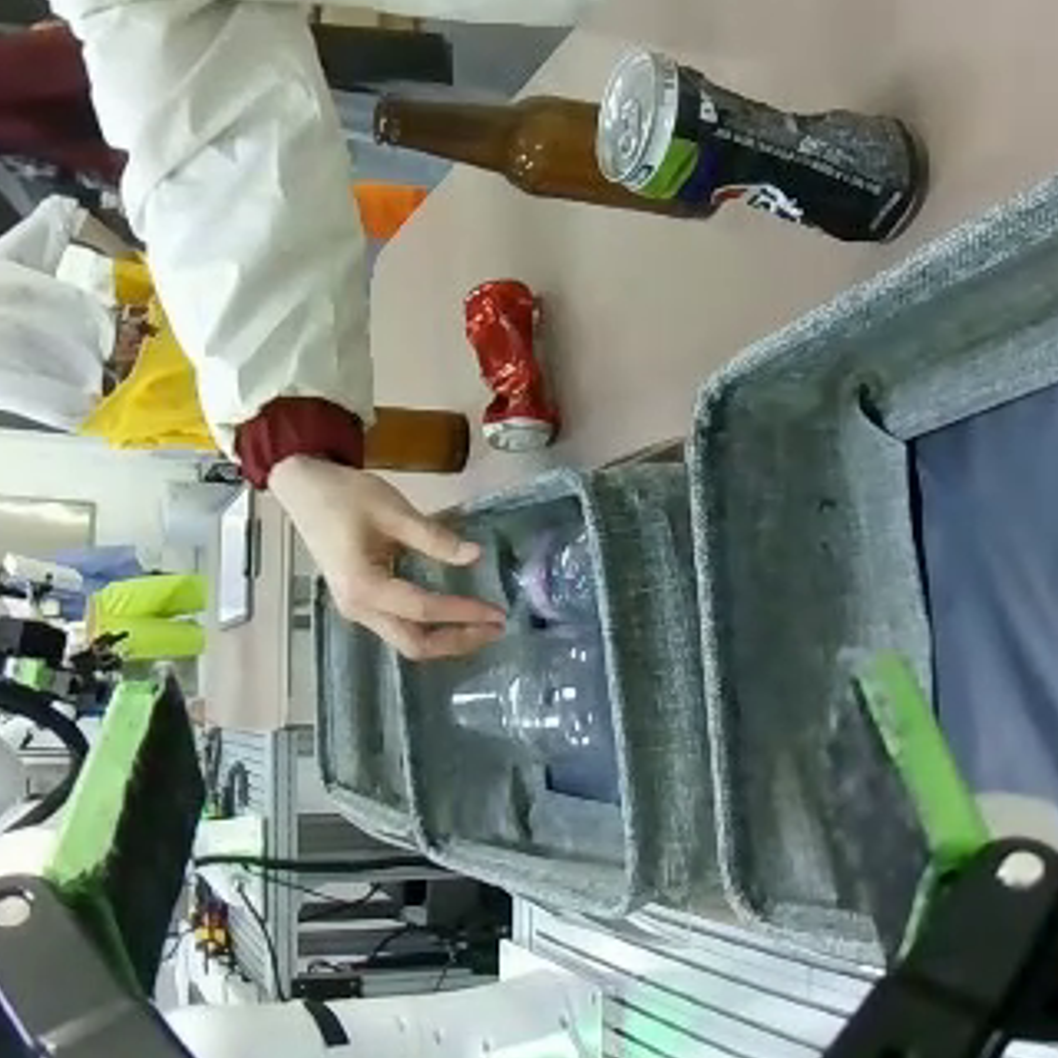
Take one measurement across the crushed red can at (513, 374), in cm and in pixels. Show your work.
Real span ~ 12.1 cm
Edge pixels: (499, 284), (525, 447)
Span in the image = sqrt((525 - 499)**2 + (447 - 284)**2) = 165 px
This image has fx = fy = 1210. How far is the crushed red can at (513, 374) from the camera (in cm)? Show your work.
Distance = focal length * real span / span in the image = 1210 * 12.1 / 165 = 88.7 cm
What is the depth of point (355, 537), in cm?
66.4
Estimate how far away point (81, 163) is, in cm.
205.8
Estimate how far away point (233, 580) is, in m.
2.871
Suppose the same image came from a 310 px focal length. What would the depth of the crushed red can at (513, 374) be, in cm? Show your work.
Distance = focal length * real span / span in the image = 310 * 12.1 / 165 = 22.7 cm
